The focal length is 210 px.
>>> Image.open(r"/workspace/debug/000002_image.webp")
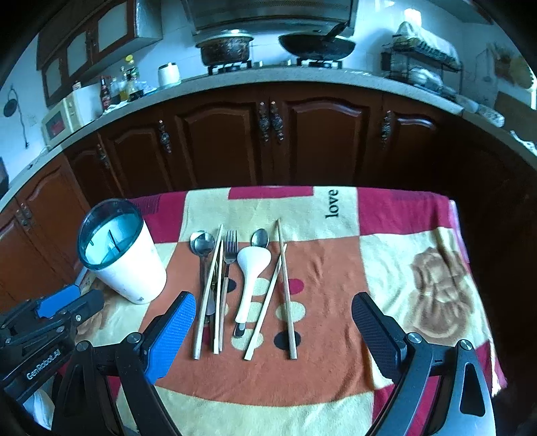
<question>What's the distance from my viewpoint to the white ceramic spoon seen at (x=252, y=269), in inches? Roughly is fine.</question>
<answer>About 13 in from the camera.</answer>
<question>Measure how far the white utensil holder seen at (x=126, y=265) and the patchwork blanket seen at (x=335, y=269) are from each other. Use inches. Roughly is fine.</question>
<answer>About 12 in.</answer>
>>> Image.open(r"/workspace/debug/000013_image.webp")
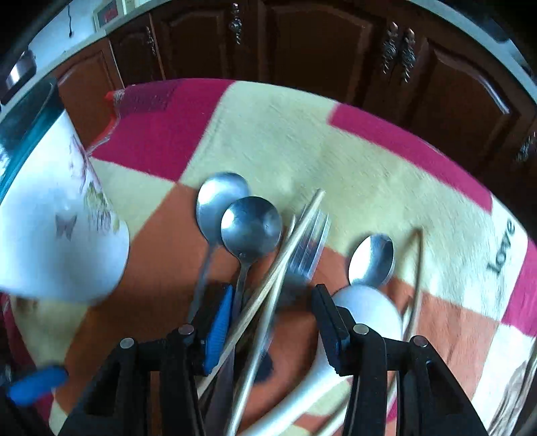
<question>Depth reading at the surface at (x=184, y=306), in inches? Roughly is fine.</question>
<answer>About 5 in.</answer>
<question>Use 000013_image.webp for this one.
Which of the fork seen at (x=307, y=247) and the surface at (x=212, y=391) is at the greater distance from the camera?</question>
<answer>The farther one is the fork seen at (x=307, y=247).</answer>
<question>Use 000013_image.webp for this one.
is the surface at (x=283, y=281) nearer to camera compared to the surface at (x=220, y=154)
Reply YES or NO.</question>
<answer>YES</answer>
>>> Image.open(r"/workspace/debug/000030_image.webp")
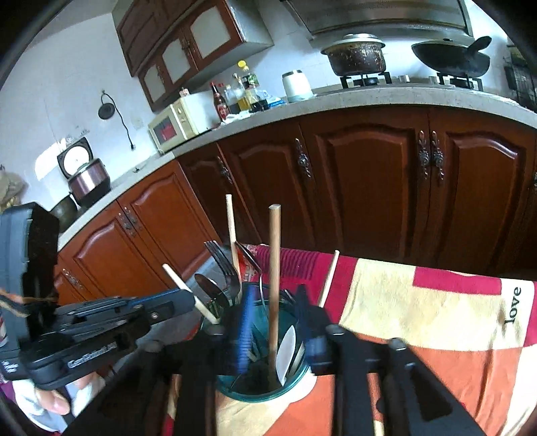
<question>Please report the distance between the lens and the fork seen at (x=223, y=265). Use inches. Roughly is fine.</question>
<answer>I'd say 8 in.</answer>
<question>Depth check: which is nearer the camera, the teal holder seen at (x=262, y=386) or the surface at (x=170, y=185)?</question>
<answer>The nearer one is the teal holder seen at (x=262, y=386).</answer>
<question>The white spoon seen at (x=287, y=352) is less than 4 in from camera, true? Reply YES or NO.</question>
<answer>NO</answer>
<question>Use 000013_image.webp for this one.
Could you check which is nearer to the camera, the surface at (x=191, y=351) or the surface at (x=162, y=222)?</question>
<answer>The surface at (x=191, y=351) is nearer the lens.</answer>
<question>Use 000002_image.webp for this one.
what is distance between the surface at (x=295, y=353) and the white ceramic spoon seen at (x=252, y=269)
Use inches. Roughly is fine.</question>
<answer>The distance is about 6 in.</answer>
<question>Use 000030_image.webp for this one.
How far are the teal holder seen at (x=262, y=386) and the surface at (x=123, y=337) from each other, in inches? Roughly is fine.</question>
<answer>Somewhere around 5 in.</answer>
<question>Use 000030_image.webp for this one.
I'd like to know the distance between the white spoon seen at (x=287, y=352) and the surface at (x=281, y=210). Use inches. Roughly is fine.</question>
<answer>Straight line: 30 in.</answer>
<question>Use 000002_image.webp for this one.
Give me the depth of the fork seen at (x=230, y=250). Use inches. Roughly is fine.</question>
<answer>Somewhere near 14 in.</answer>
